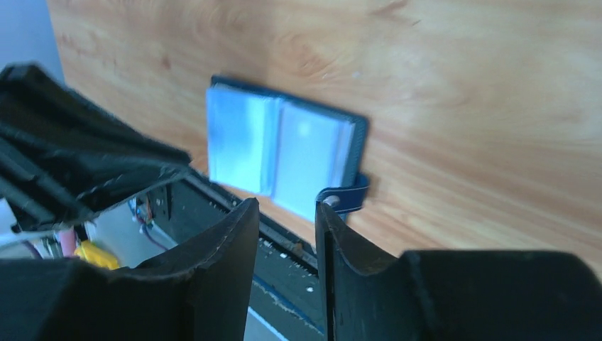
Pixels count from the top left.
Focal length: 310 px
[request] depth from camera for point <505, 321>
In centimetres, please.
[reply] 3.0 centimetres
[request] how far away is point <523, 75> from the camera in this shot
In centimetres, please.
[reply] 15.3 centimetres
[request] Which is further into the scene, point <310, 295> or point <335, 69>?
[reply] point <310, 295>
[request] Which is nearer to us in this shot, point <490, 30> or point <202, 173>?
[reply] point <490, 30>
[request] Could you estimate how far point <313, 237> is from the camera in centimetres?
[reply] 28.3 centimetres
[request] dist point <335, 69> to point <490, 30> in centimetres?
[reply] 9.5 centimetres
